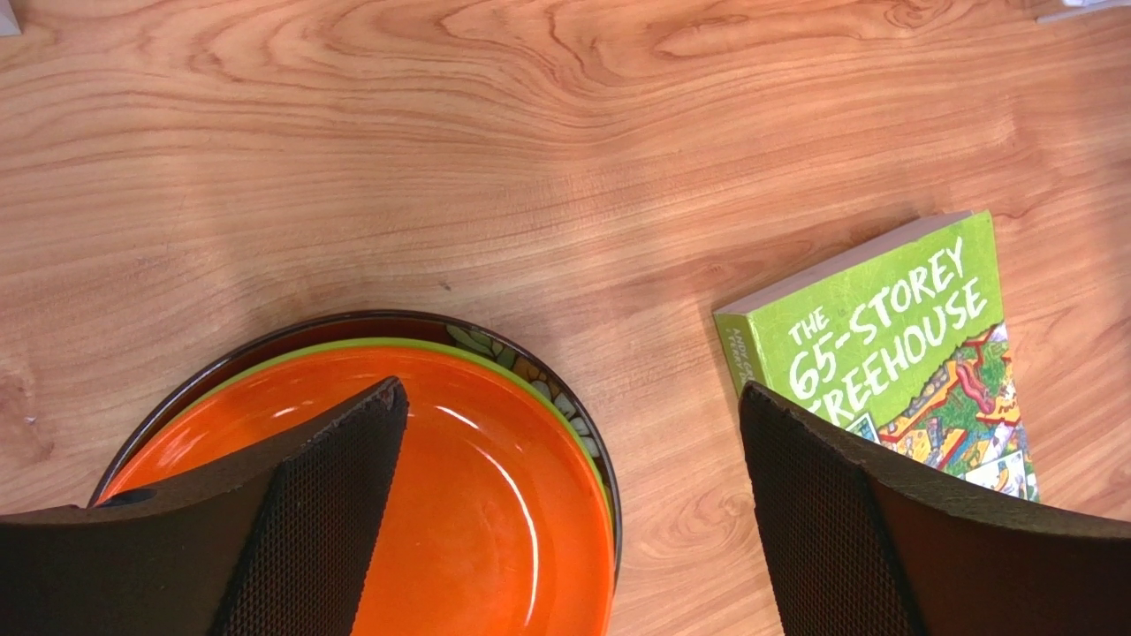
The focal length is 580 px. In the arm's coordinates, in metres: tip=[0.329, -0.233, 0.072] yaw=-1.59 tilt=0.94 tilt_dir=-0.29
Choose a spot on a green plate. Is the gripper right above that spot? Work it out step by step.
Green plate: at (509, 374)
Where the gripper would land: (533, 384)
Gap right in the picture ≈ -0.007 m
Gap up in the picture ≈ 0.003 m
Picture right, in the arm's axes = (cos(yaw), sin(yaw)) = (cos(-1.59), sin(-1.59)) = (-0.019, -1.000)
Picture up, in the arm's axes = (-sin(yaw), cos(yaw)) = (1.000, -0.019)
Move = gap right * picture right + gap up * picture up = -0.007 * (-0.019, -1.000) + 0.003 * (1.000, -0.019) = (0.003, 0.007) m
Target = tip + move = (0.329, -0.233) + (0.003, 0.007) = (0.332, -0.226) m
Distance to move = sqrt(0.003^2 + 0.007^2) = 0.008 m
Lined up (within 0.02 m)? 0.008 < 0.02, so yes
